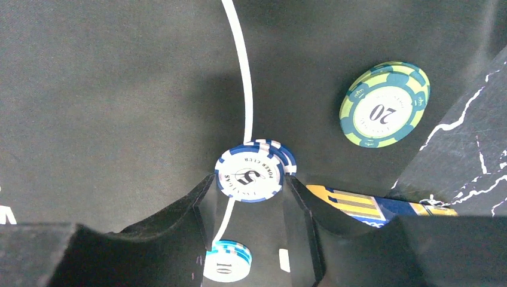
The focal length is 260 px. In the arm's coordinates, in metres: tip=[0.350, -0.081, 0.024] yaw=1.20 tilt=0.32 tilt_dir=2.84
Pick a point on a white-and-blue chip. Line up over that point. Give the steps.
White-and-blue chip: at (250, 175)
Where the gripper would land: (250, 179)
Error right in the image ≈ 0.000 m
Error up in the image ≈ 0.003 m
Image right, in the arm's axes = (cos(yaw), sin(yaw)) = (cos(1.20), sin(1.20)) = (0.362, 0.932)
Image up, in the arm's axes = (-sin(yaw), cos(yaw)) = (-0.932, 0.362)
Move = error right × image right + error up × image up = 0.000 × (0.362, 0.932) + 0.003 × (-0.932, 0.362) = (-0.003, 0.001) m
Goal = tip + move = (0.350, -0.081) + (-0.003, 0.001) = (0.347, -0.080) m
Distance to move = √((-0.003)² + 0.001²) = 0.003 m
Lined up before the move (within 0.02 m)? 0.003 < 0.02, so yes
